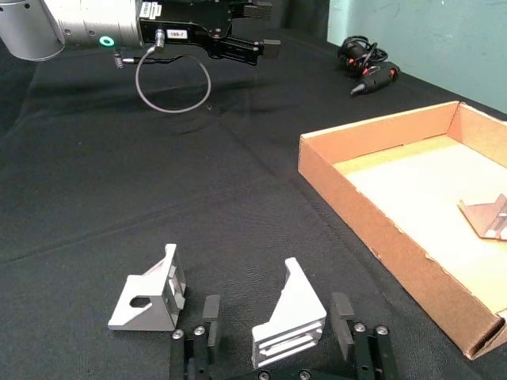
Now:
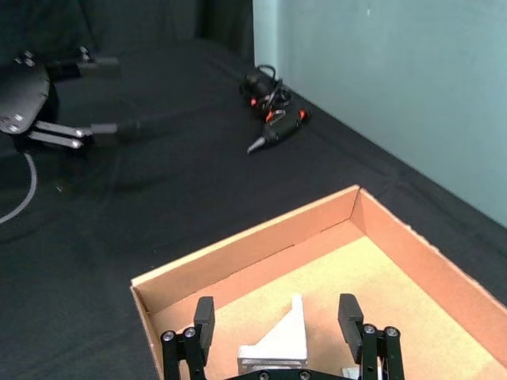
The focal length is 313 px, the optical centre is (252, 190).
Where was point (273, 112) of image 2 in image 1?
[369, 68]
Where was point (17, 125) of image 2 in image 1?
[218, 34]
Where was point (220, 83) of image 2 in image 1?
[312, 56]
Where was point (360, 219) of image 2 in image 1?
[456, 131]
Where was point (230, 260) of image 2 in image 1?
[361, 141]
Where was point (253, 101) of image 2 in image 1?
[351, 60]
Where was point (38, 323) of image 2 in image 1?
[224, 172]
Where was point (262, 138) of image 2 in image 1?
[362, 84]
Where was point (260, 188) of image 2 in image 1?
[366, 116]
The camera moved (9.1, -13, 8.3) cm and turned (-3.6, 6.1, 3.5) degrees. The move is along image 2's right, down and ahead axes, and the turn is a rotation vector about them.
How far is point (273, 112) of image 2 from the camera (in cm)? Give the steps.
Same point in image 1: (369, 68)
Lens distortion: small
Without the rotation = (369, 68) rotated by (3.6, -6.1, -3.5) degrees = (327, 43)
Disparity in y = 43 - 112 = -69 px
Pixels from centre = 43 - 190 = -147 px
Depth = (focal length × move down - pixels from centre × move ahead) / disparity = (313 × (-13) - (-147) × 8.3) / (-69) = (-4069 - (-1220.1)) / (-69) = -2848.9 / (-69) = 41.3 cm
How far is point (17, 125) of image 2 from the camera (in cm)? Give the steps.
Same point in image 1: (218, 34)
Lens distortion: small
Without the rotation = (218, 34) rotated by (3.6, -6.1, -3.5) degrees = (171, 9)
Disparity in x = 171 - 17 = 154 px
Pixels from centre = 171 - 252 = -81 px
Depth = (focal length × move right - pixels from centre × move ahead) / disparity = (313 × 9.1 - (-81) × 8.3) / 154 = (2848.3 - (-672.3)) / 154 = 3520.6 / 154 = 22.9 cm
